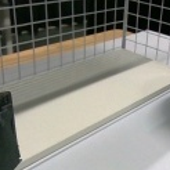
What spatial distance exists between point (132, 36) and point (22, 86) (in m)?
0.35

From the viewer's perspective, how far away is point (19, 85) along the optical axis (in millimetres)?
447

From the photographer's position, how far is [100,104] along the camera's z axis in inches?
15.97

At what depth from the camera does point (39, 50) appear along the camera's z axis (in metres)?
0.57

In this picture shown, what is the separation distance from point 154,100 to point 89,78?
0.351 feet

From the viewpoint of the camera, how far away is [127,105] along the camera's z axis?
405 millimetres

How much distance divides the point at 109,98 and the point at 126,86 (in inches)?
1.90

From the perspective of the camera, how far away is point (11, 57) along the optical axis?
540 mm

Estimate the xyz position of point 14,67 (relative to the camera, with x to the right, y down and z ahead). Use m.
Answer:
(-0.109, -0.028, 0.502)

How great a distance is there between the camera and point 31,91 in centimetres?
43.2

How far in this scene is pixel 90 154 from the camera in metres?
0.34

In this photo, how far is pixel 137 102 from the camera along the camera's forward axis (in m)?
0.42

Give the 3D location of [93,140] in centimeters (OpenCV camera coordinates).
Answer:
(1.1, 6.6, 35.9)

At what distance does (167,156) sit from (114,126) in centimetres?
8.3

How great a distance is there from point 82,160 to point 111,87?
5.96 inches

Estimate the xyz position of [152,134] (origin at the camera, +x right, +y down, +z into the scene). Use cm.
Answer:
(8.6, 6.3, 36.9)

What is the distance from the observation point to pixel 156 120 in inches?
15.62
